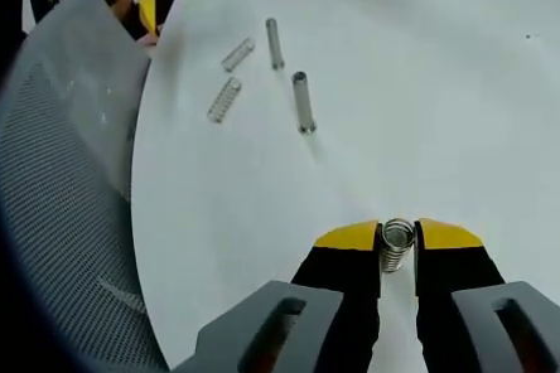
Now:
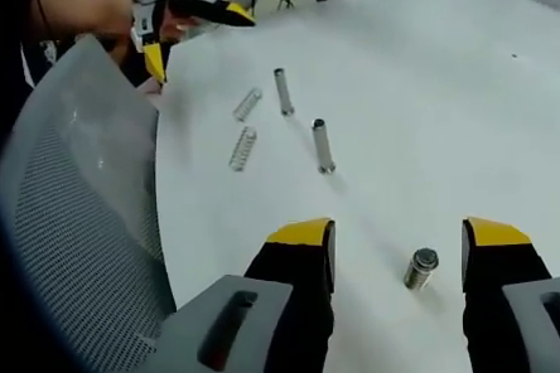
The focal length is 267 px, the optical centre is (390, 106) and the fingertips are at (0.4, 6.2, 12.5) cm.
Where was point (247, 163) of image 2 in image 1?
[226, 115]
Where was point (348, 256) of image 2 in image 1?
[321, 223]
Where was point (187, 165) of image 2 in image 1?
[170, 114]
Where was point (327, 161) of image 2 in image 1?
[307, 121]
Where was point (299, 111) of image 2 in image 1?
[289, 66]
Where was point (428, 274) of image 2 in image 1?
[400, 256]
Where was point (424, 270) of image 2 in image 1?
[395, 252]
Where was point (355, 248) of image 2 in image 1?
[325, 218]
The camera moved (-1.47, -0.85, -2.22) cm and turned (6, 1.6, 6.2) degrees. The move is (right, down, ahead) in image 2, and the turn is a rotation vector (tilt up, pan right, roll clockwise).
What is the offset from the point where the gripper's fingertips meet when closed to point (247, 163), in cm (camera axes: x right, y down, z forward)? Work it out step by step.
Match in image 1: (226, 115)
Lens distortion: too large to triangulate
Estimated depth ≈ 24.4 cm
Right of the camera ≈ -14.8 cm
Down from the camera ≈ 6.0 cm
Offset = (right, down, depth) − fingertips = (-14.8, 6.0, 24.4) − (0.4, 6.2, 12.5) = (-15.2, -0.2, 11.9) cm
Between the fingers? no
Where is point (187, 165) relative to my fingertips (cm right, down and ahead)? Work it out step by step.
Match in image 1: (170, 114)
Lens distortion: too large to triangulate
Estimated depth ≈ 22.9 cm
Right of the camera ≈ -22.6 cm
Down from the camera ≈ 6.7 cm
Offset = (right, down, depth) − fingertips = (-22.6, 6.7, 22.9) − (0.4, 6.2, 12.5) = (-23.0, 0.5, 10.4) cm
Between the fingers? no
